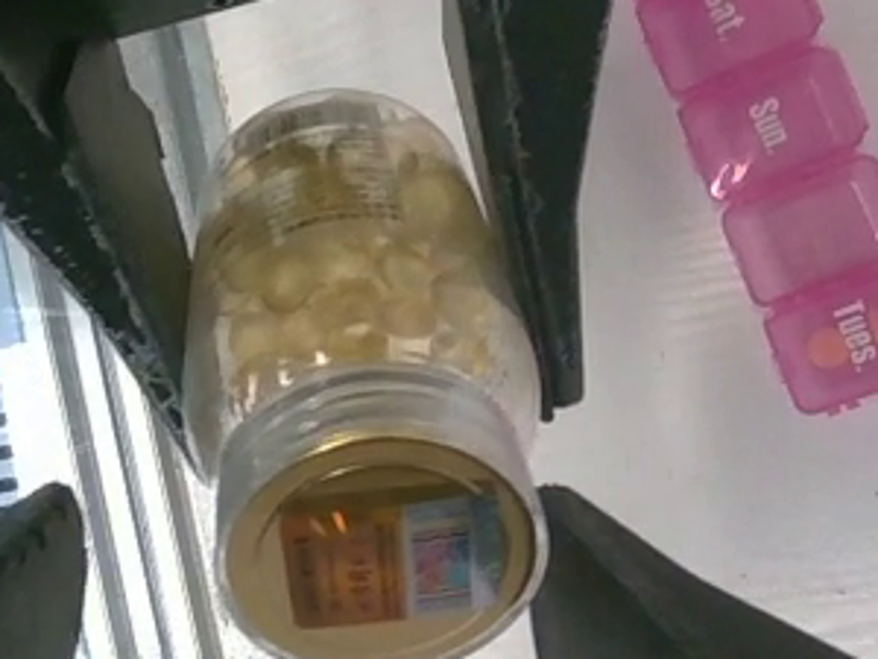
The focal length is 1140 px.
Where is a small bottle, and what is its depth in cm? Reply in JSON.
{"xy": [361, 385], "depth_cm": 13.2}
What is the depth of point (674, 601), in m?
0.101
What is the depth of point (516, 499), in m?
0.128
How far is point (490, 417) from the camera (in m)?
0.133
